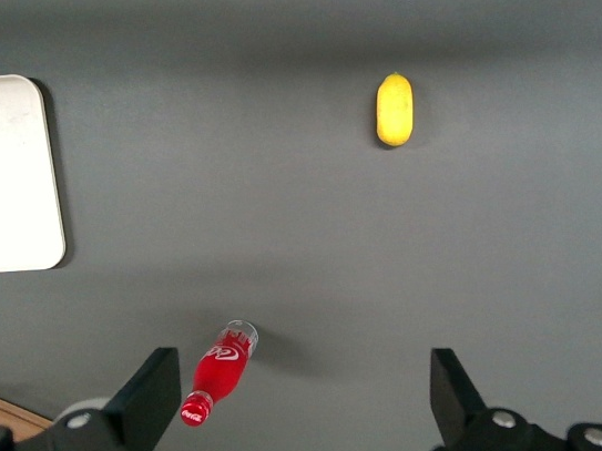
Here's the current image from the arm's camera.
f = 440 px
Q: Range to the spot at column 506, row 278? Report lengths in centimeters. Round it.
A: 57 cm
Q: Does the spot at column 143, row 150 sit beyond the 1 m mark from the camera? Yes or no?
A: no
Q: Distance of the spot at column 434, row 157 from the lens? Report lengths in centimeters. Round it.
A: 55 cm
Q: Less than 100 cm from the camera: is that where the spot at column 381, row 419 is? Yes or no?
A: yes
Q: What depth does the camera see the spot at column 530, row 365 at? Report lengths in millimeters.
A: 593 mm
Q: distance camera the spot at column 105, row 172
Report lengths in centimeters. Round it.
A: 60 cm
